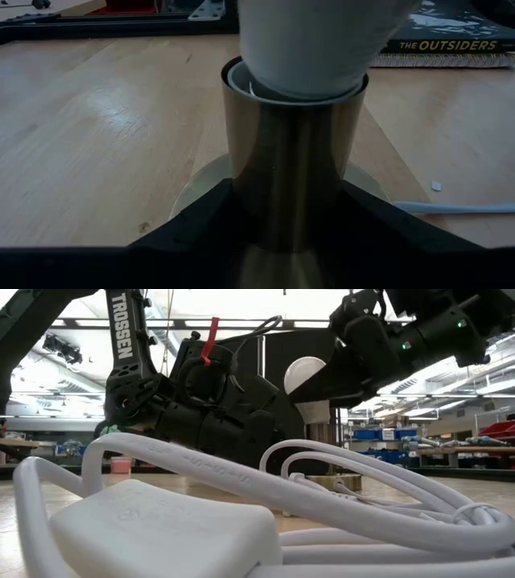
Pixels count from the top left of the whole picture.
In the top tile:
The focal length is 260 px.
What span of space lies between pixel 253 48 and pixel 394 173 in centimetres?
14.1

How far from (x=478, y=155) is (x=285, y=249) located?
6.36 inches

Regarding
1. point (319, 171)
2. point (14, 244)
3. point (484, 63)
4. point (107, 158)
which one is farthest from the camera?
point (484, 63)

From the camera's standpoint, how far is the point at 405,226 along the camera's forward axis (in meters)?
0.067

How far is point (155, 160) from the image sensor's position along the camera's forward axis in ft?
0.584

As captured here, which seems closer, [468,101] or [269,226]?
[269,226]

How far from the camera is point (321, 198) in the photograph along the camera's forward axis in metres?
0.083

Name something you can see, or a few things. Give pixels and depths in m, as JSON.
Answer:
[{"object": "brass cylindrical socket", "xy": [294, 152], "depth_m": 0.070}]

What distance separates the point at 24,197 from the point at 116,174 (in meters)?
0.051

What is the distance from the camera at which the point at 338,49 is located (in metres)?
0.056

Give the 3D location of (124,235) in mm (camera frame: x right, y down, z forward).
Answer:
(-68, 46, 131)

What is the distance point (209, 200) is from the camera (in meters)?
0.084

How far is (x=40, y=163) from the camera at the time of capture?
0.178 m

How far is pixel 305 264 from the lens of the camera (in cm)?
9.7

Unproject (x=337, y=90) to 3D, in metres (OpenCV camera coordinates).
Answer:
(0.019, -0.014, 0.065)

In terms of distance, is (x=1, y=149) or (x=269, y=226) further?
(x=1, y=149)

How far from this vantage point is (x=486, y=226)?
0.422ft
